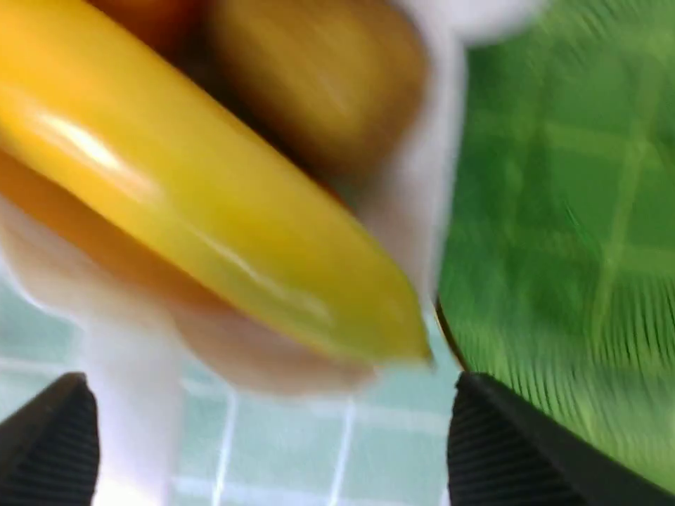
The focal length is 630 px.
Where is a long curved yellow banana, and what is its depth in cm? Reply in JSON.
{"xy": [31, 67], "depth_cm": 12.6}
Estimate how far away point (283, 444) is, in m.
0.255
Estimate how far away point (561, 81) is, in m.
0.242
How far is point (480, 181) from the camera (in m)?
0.246
